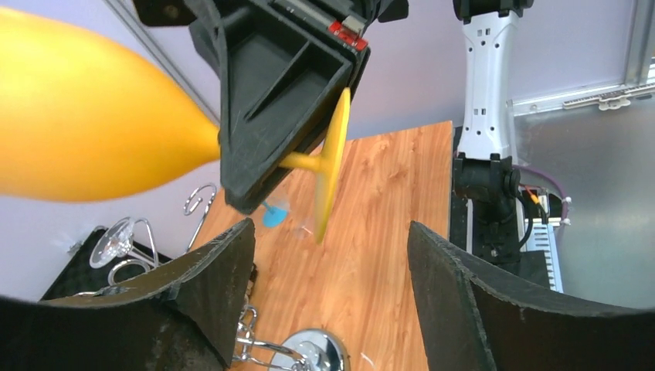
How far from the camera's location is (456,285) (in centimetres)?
9.3

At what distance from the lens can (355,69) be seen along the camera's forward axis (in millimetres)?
159

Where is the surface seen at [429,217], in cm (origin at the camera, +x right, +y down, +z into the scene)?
(18.4, 5.5, 63.8)

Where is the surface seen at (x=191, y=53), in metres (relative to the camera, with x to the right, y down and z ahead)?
(-0.378, -0.358, 0.881)

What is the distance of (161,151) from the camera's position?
138 mm

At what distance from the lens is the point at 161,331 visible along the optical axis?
68mm

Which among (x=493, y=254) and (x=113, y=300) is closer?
(x=113, y=300)

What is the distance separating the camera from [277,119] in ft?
0.495

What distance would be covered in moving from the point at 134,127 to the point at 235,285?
0.243ft

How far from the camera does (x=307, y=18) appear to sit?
15.6 centimetres

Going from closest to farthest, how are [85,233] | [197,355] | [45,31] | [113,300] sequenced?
1. [113,300]
2. [197,355]
3. [45,31]
4. [85,233]

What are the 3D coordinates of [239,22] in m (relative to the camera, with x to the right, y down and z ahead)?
(-0.045, -0.079, 0.158)

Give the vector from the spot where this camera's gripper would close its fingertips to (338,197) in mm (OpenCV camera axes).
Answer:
(13, 3, 637)

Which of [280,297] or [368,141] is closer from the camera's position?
[280,297]

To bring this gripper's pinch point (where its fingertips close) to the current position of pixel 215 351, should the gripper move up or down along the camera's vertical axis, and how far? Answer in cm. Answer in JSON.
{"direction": "down", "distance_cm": 3.2}

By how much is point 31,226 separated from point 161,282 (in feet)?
2.599

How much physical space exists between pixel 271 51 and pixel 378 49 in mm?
624

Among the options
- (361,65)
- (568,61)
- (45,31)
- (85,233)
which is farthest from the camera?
(85,233)

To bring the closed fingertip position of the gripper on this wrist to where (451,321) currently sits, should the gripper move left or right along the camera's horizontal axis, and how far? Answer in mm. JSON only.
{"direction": "right", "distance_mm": 36}

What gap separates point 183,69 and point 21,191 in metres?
0.911

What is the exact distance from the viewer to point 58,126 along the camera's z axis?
12.1cm

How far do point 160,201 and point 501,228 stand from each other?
0.810m

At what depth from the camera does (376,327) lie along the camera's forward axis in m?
0.544

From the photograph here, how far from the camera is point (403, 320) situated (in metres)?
0.532

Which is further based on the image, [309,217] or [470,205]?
[309,217]

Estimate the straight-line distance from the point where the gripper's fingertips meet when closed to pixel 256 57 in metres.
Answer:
0.090
